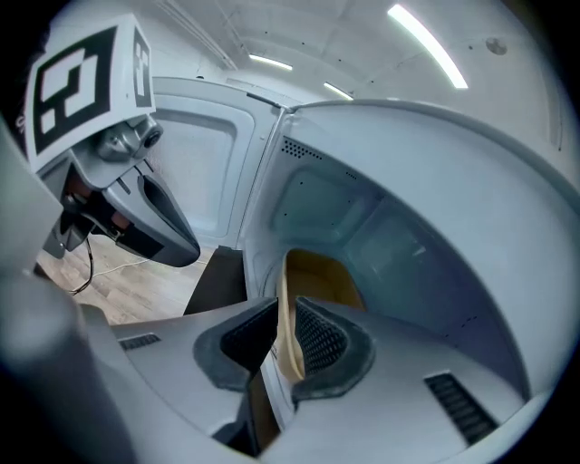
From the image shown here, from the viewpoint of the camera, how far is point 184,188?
0.17 meters

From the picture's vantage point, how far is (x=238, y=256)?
0.26 metres

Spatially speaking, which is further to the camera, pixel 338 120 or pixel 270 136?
pixel 270 136

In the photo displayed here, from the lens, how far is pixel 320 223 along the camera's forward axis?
0.29 meters

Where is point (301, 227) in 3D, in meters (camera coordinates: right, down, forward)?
(0.025, -0.006, 0.280)

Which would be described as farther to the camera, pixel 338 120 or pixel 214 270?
pixel 214 270

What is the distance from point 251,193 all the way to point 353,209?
0.21 m

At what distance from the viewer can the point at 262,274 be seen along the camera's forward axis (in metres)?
0.20

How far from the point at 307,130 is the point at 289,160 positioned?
70mm

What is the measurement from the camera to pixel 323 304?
0.09 metres

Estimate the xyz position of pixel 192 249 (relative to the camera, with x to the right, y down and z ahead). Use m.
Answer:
(-0.091, 0.019, 0.113)

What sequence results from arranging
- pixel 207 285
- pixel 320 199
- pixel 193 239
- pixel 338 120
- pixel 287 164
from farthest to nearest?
pixel 320 199 → pixel 207 285 → pixel 287 164 → pixel 193 239 → pixel 338 120

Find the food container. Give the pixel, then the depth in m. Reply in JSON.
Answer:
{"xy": [322, 276], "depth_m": 0.219}

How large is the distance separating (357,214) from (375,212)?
0.05 m

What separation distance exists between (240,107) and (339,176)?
173 mm

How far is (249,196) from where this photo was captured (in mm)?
189

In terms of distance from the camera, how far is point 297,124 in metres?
0.11

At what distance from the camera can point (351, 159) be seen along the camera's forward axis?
0.06 metres
